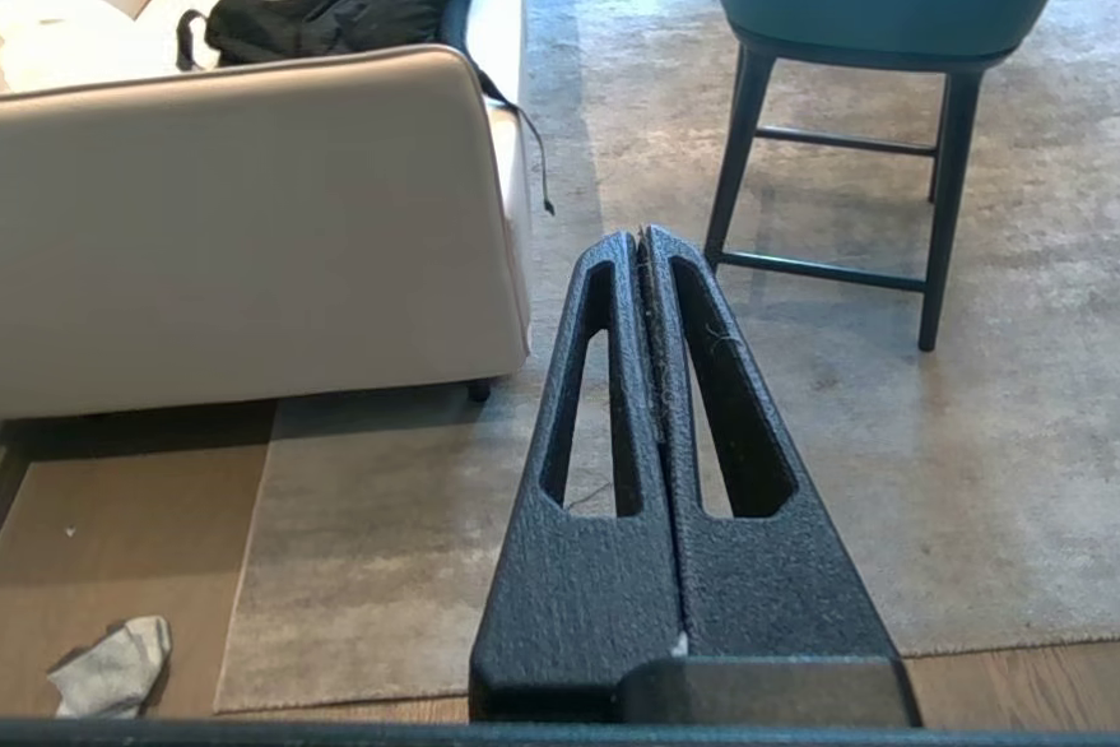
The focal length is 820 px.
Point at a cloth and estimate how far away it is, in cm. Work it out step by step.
Location: (111, 664)
Edges: (55, 667), (168, 667)
Size in pixels = 168 − 55 = 113 px
True size ≈ 13.8 cm
Distance from the camera = focal length × true size ÷ size in pixels = 820 × 13.8 ÷ 113 = 100.1 cm
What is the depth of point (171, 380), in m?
1.144
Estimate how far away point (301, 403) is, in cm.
134.1
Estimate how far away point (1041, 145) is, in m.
1.615
